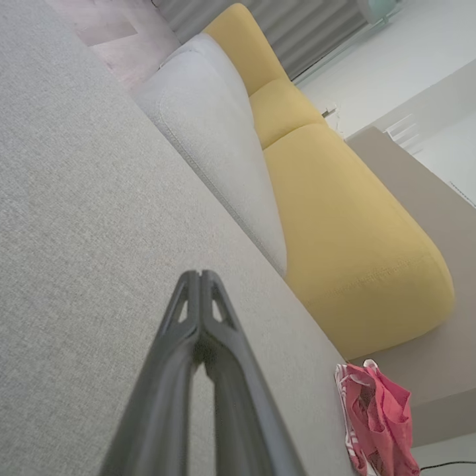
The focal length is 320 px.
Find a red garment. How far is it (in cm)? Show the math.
Position in the image: (375, 398)
Endpoints: (346, 424), (410, 414)
Size in the image = sqrt((410 - 346)^2 + (424 - 414)^2) = 65 px
Real size: about 8.9 cm
Distance = focal length * real size / size in the image = 320 * 8.9 / 65 = 43.8 cm
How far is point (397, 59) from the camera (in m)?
2.123
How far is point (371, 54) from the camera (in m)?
2.460
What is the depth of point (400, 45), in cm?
224.0
